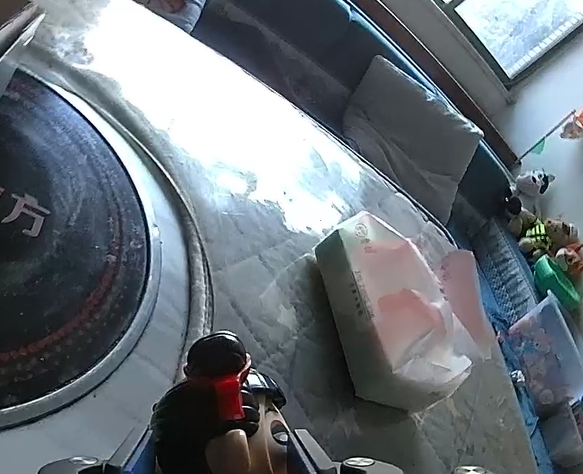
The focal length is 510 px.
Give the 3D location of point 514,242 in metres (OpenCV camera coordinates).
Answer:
(1.025, -0.005, 2.187)

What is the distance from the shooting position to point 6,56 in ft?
0.56

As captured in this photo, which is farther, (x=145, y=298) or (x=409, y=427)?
(x=409, y=427)

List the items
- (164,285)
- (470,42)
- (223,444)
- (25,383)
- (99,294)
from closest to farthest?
(223,444) → (25,383) → (99,294) → (164,285) → (470,42)

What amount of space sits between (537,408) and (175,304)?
1.74 metres

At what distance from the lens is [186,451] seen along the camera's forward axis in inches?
5.47

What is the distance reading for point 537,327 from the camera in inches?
68.31

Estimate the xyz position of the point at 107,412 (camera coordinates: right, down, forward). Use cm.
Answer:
(-7.2, 6.8, 18.2)

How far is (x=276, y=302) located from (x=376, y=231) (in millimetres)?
89

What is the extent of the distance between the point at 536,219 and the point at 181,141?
2.27 metres

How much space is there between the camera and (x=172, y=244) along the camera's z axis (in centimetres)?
27.7

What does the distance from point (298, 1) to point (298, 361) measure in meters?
1.67

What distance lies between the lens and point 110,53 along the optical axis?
35.6 centimetres

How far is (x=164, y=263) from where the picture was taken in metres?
0.26

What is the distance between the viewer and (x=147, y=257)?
0.839ft

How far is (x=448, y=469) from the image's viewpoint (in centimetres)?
34.0

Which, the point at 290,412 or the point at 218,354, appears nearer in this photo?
the point at 218,354

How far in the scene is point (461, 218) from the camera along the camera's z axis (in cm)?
223.0

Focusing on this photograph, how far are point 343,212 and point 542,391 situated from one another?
5.015 ft

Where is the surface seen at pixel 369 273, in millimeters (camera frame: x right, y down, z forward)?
(50, 23, 327)

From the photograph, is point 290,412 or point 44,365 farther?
point 290,412

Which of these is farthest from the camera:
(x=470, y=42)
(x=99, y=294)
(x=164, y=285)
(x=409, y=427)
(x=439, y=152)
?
(x=470, y=42)

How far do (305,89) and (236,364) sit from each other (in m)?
1.76
